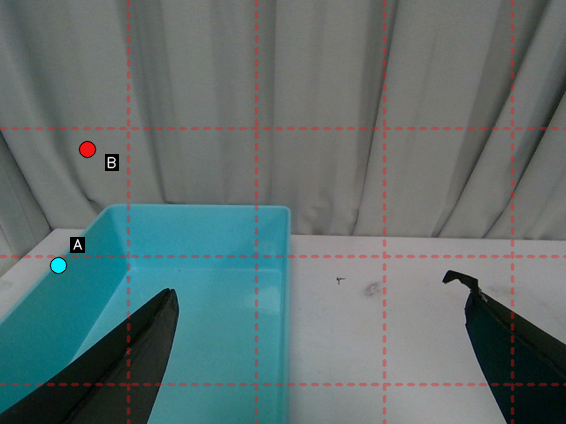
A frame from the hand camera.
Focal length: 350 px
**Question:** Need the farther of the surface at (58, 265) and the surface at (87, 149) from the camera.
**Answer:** surface at (87, 149)

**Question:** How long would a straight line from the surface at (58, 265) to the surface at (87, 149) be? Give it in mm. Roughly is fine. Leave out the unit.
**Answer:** 212

